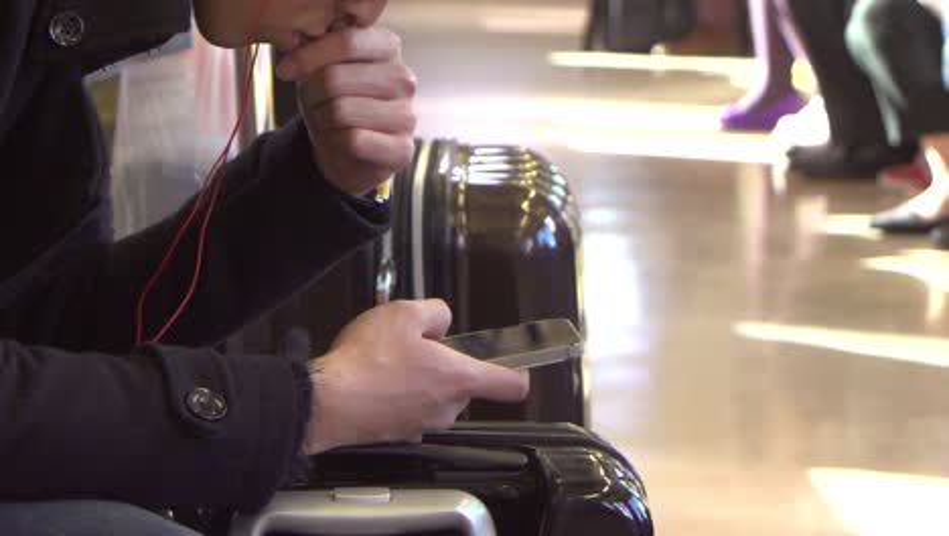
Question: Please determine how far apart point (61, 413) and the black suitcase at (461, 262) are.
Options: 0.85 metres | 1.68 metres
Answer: 0.85 metres

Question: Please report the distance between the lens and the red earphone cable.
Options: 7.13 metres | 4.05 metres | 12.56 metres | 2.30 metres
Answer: 2.30 metres

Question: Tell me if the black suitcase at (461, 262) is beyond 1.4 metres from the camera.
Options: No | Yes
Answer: Yes

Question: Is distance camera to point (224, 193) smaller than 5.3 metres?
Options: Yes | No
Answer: Yes

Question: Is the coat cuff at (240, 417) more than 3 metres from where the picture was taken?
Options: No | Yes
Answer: No

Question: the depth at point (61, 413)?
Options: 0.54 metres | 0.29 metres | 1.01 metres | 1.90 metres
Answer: 1.90 metres

